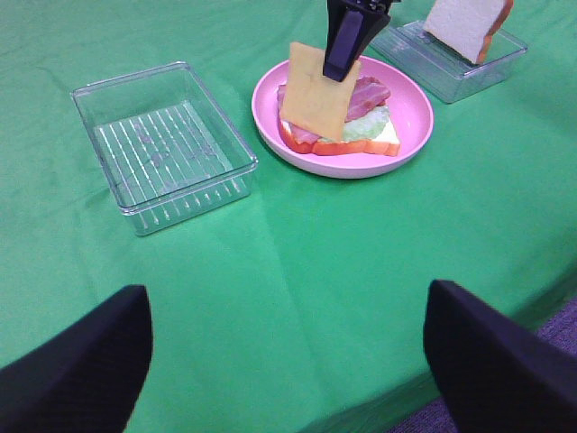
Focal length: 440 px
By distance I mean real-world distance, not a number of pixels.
Operator: Give an estimate of the distance between the spot at (68,96) and the spot at (504,167).
Robot: Straight line: 525 mm.
Operator: By what amount is the spot at (172,244) deeper than the spot at (381,390)?
Robot: Around 69 mm, I think.
Operator: How far is the spot at (470,20) located from the spot at (105,186)?
Robot: Around 523 mm.
Operator: What's the distance to the spot at (489,133) from the camera position?
Robot: Close to 546 mm.
Operator: Checking: how far is the spot at (105,186) from my camera right now?
Robot: Somewhere near 462 mm.
